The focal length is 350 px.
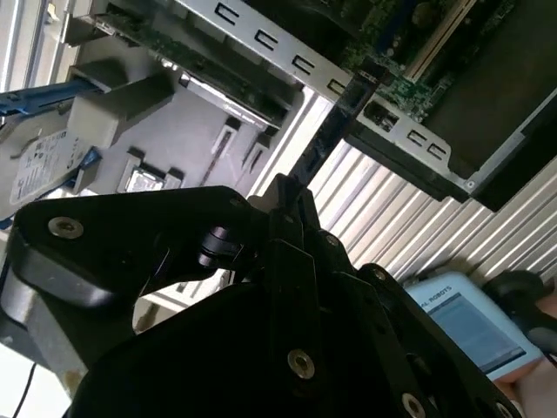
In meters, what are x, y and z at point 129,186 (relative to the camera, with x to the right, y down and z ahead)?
(-0.163, -0.024, 0.377)

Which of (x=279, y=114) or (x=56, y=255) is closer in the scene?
(x=56, y=255)

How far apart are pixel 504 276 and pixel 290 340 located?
0.490 meters

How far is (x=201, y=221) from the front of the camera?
0.100 m

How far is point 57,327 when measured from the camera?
0.062 meters

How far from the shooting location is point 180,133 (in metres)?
0.359

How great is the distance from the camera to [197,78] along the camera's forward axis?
26.6 centimetres

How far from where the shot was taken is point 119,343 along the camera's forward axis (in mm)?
65

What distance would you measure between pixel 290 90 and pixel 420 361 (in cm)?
29.7

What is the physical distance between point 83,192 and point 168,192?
0.356 meters

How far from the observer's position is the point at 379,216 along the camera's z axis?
0.408 metres

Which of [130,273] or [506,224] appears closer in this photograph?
[130,273]

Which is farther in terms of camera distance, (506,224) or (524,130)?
(506,224)

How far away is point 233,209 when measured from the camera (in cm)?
11.0

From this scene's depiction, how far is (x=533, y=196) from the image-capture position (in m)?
0.395

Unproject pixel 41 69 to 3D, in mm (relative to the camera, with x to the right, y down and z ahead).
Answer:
(-237, -140, 341)

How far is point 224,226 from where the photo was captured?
105 mm

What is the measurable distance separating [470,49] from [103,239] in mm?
356

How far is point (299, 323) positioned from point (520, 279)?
501mm

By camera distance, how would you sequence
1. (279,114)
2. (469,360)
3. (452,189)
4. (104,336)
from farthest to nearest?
(279,114)
(452,189)
(469,360)
(104,336)

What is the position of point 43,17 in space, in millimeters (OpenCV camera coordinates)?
(-220, -179, 320)

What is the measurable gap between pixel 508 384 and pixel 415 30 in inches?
28.15

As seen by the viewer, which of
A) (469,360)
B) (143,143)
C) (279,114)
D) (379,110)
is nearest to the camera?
(469,360)
